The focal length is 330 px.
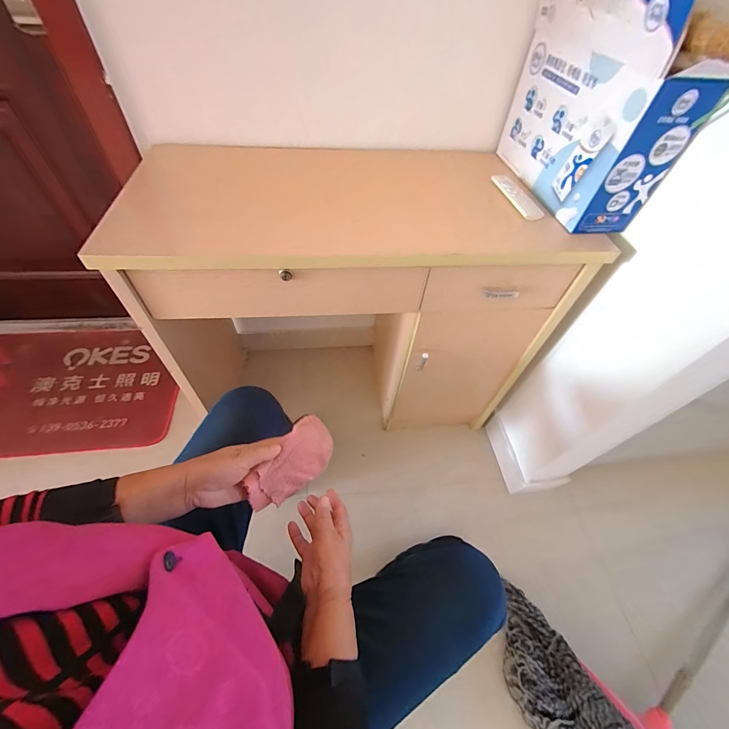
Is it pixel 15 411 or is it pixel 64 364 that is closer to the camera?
pixel 15 411

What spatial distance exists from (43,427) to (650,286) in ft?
5.524

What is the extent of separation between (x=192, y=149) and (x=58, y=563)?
0.762m

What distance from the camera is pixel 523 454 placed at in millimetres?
928

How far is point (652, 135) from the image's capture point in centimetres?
46.1

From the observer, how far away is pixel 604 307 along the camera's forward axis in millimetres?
844

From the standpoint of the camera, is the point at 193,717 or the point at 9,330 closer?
the point at 193,717

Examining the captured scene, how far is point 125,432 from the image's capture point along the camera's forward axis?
103.3 centimetres

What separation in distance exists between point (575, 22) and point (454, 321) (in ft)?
1.632

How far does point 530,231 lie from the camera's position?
1.950 ft

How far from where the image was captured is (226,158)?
0.662 metres

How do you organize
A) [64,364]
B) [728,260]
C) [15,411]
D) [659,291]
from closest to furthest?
[728,260] < [659,291] < [15,411] < [64,364]

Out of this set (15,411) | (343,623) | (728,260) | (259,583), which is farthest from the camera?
(15,411)

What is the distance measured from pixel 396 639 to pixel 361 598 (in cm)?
6.9

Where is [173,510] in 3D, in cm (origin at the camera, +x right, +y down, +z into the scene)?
(-23.5, 17.9, 40.9)

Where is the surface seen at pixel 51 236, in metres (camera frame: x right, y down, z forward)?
(-0.906, -0.371, 0.965)

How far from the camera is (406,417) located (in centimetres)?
103.2

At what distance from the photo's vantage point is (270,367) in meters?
1.247

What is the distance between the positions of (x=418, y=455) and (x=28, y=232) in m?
1.305

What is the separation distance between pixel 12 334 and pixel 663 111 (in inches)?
71.89

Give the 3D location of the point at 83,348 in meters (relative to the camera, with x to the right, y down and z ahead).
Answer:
(-0.995, -0.056, 1.182)

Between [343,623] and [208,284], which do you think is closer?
[343,623]

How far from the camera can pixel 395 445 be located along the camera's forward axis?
1.055m
